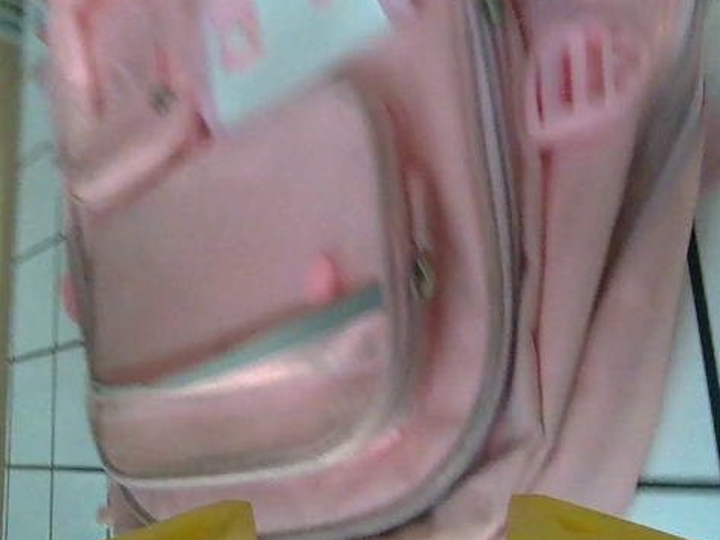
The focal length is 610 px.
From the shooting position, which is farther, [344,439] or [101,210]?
[101,210]

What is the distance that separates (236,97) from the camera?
284mm

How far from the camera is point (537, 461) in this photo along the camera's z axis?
0.177m

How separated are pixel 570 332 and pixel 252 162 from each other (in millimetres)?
152

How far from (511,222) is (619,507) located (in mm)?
101

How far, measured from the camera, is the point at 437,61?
20.9 cm

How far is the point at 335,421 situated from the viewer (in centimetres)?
20.1

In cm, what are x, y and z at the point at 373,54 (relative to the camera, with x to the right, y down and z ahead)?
(0.5, -7.8, 22.5)

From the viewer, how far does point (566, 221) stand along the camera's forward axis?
181 millimetres

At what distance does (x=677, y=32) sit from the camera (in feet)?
0.596

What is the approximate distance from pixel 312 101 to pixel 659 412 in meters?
0.169

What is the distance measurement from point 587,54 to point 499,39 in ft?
0.095

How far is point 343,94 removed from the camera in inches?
9.07

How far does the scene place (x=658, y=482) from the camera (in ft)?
0.630

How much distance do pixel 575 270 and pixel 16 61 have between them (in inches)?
30.47

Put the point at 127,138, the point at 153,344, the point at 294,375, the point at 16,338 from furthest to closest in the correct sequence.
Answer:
the point at 16,338, the point at 127,138, the point at 153,344, the point at 294,375

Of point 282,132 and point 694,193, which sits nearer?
point 694,193

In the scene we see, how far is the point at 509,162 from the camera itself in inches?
7.48

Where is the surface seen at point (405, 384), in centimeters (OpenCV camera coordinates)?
(1.4, 3.6, 18.8)

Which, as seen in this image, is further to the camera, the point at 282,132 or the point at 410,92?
the point at 282,132

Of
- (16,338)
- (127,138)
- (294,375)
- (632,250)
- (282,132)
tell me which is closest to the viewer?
(632,250)

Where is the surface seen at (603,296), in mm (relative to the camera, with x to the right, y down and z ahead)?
(74, 8, 184)

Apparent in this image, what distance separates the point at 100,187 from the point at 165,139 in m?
0.066
